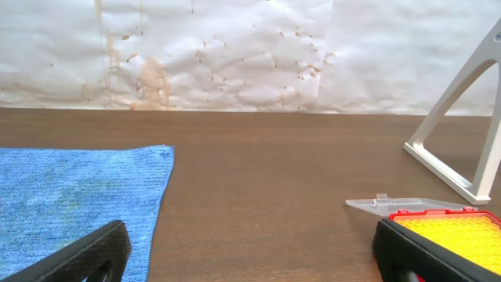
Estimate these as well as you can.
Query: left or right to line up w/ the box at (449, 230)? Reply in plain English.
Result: Horizontally, the box at (449, 230) is offset from the gripper to the right.
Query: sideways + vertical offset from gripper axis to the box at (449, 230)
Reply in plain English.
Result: Aligning the claw with the box at (449, 230) in gripper coordinates takes 8.3 inches right and 5.2 inches down.
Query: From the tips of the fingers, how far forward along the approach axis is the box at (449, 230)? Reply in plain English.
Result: Moving straight along its axis, the tool tip reaches the level of the box at (449, 230) after 5.6 inches.
